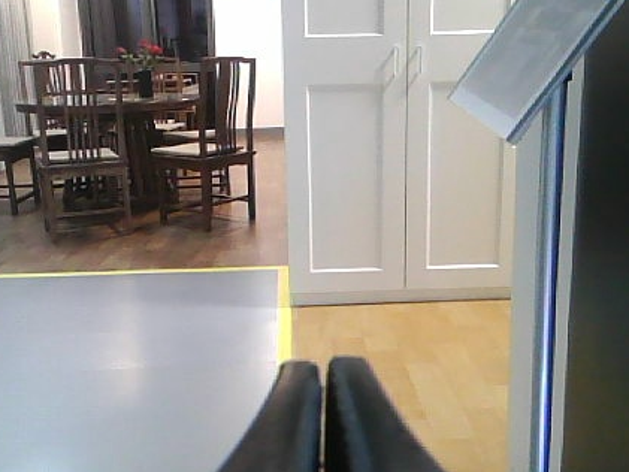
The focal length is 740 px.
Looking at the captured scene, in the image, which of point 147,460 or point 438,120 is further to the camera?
point 438,120

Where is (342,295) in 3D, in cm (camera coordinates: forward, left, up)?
(300.6, -11.4, -24.5)

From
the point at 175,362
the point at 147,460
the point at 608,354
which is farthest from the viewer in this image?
the point at 175,362

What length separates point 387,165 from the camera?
2859 mm

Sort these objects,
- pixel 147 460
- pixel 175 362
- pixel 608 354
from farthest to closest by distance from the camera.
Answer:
pixel 175 362, pixel 147 460, pixel 608 354

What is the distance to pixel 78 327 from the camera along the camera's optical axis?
2912 mm

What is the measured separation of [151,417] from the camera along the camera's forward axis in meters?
2.211

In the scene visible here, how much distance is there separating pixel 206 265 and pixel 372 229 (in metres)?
1.052

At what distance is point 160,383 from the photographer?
2.430 m

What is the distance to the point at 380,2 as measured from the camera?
8.732 ft

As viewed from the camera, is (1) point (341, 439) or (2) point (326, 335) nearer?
(1) point (341, 439)

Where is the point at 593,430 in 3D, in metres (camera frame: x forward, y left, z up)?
(1.127, -0.427, -0.299)

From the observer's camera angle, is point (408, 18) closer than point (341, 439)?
No

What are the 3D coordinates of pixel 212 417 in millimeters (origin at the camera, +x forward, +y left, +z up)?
(2202, 305, -545)

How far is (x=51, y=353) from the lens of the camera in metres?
2.717

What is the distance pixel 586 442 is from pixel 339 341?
1554mm

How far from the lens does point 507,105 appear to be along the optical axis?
2.208ft

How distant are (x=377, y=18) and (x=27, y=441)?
1.823m

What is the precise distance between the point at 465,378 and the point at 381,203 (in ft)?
2.769

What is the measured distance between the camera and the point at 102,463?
6.520ft

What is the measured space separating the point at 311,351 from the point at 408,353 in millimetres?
343

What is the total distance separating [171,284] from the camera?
3.378 meters

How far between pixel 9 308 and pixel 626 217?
2.886 metres
